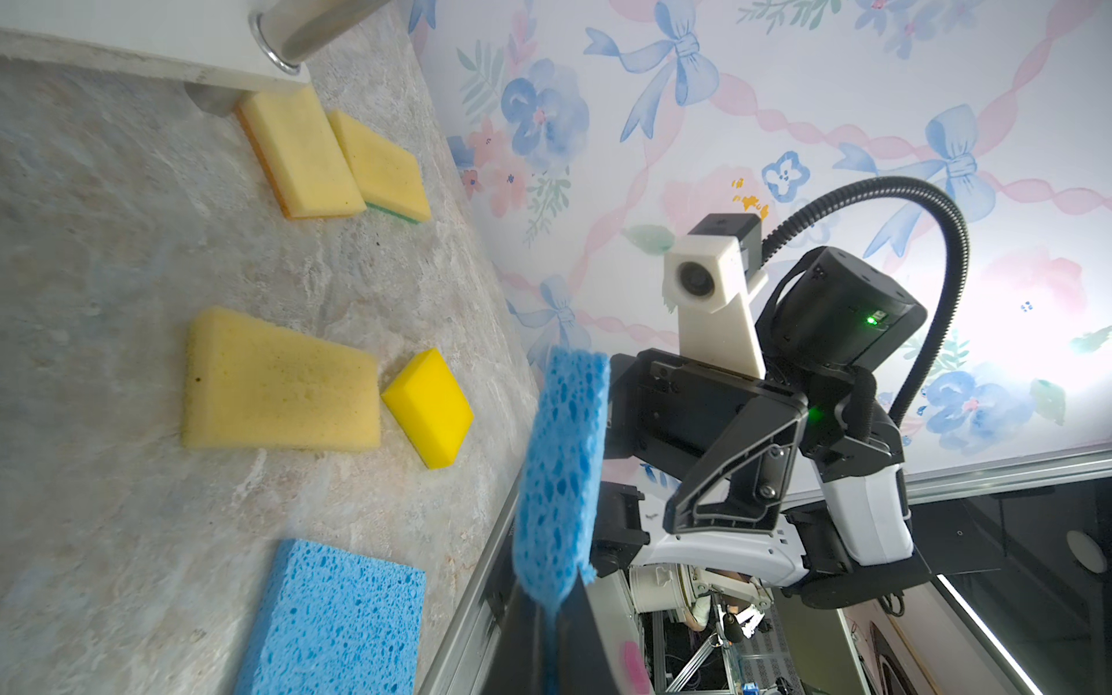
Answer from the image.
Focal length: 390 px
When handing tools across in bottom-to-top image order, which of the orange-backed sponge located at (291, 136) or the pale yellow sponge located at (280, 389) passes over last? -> the orange-backed sponge
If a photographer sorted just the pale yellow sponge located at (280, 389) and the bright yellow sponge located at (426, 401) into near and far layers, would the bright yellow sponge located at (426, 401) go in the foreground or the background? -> the background
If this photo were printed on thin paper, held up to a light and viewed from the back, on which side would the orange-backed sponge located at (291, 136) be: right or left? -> right
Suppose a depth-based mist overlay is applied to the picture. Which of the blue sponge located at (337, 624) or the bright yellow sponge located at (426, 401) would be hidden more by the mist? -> the bright yellow sponge
